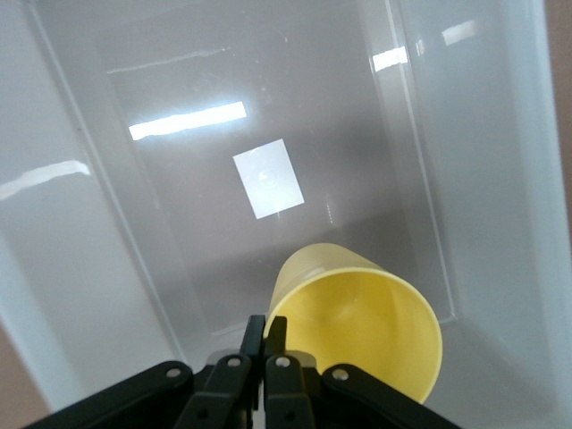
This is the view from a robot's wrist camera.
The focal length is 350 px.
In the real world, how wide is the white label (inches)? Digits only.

1.4

